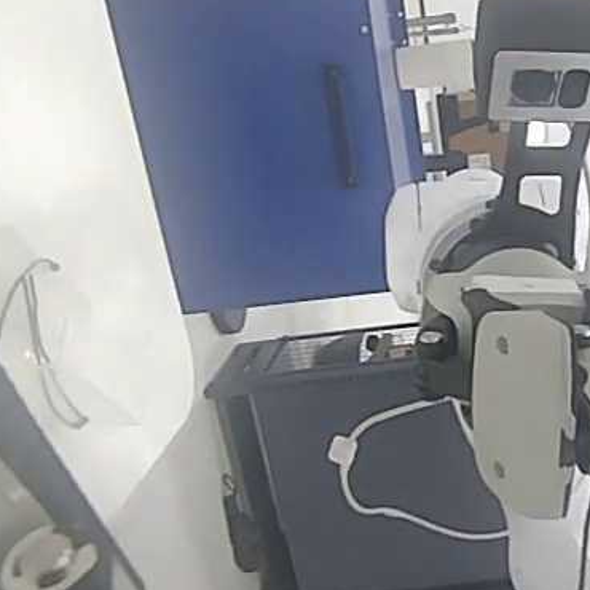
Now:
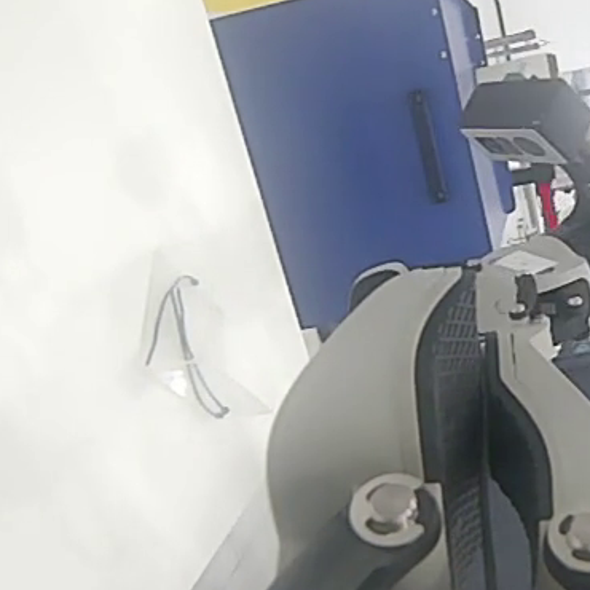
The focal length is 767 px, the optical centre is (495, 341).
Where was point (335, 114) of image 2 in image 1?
[238, 81]
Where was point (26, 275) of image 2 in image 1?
out of view
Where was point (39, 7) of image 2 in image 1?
out of view
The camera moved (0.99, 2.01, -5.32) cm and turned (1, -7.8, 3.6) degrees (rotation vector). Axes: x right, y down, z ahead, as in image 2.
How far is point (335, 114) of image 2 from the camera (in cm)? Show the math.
In image 1: (238, 81)
Lens distortion: small
Without the rotation = (238, 81) rotated by (-1, 7.8, -3.6) degrees = (336, 118)
Shift in y = 118 - 114 = 4 px, too small to triangulate
Depth by eye ≈ 93.5 cm
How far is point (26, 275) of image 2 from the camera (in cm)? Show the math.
In image 1: out of view, so can't triangulate
Depth by eye ≈ 37.1 cm
